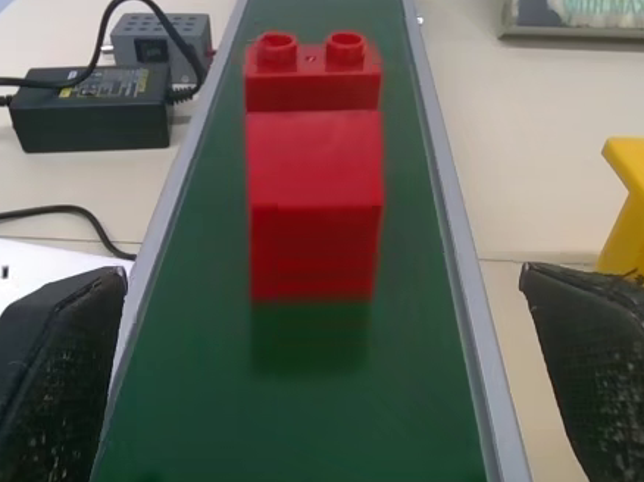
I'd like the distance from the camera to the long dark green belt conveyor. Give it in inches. around 4.8 inches
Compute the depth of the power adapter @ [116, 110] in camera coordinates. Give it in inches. around 12.7 inches
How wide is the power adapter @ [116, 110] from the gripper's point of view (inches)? around 1.7 inches
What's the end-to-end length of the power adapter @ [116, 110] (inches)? around 3.4 inches
